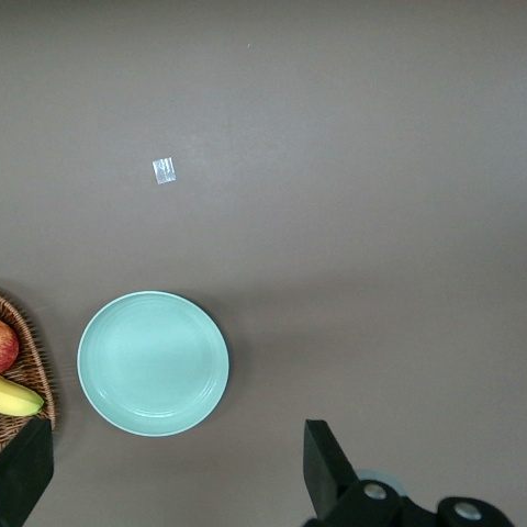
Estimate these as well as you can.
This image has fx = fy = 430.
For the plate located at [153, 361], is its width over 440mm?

no

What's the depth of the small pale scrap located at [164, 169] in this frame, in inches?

21.5in

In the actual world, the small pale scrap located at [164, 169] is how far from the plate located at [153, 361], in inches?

10.1in

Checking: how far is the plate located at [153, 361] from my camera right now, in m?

0.577m

